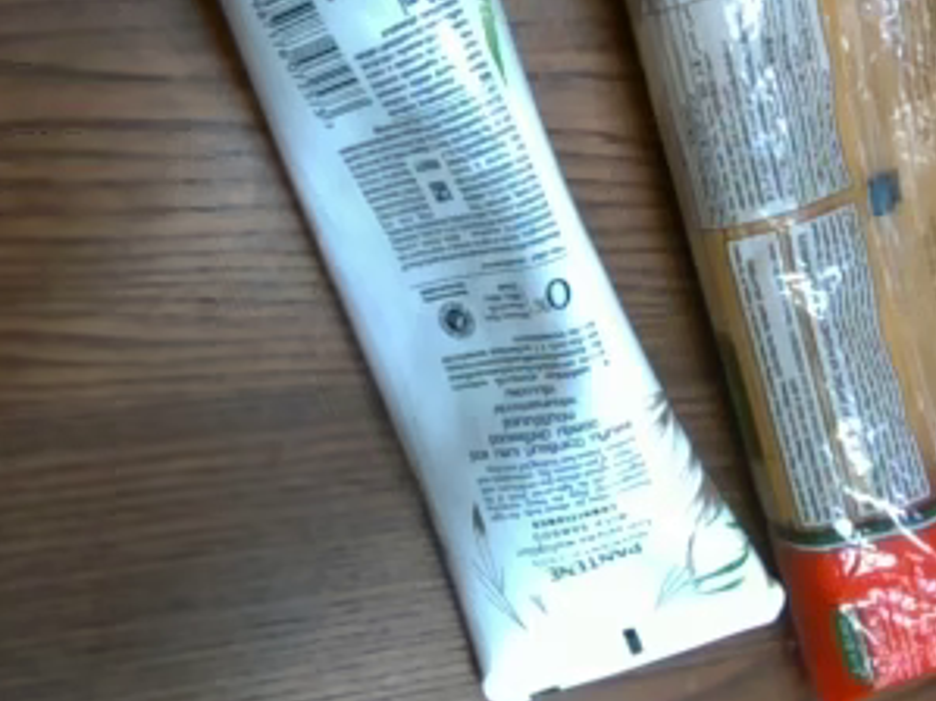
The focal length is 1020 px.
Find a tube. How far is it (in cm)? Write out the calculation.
Pixel: (602, 564)
Edges: (330, 271), (561, 183)
Apparent size = sqrt((561 - 330)^2 + (271 - 183)^2) = 247 px
Real size ≈ 5.2 cm
Depth = focal length * real size / apparent size = 1020 * 5.2 / 247 = 21.5 cm
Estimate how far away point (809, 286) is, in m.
0.228
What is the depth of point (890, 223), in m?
0.234
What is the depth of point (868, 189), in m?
0.229
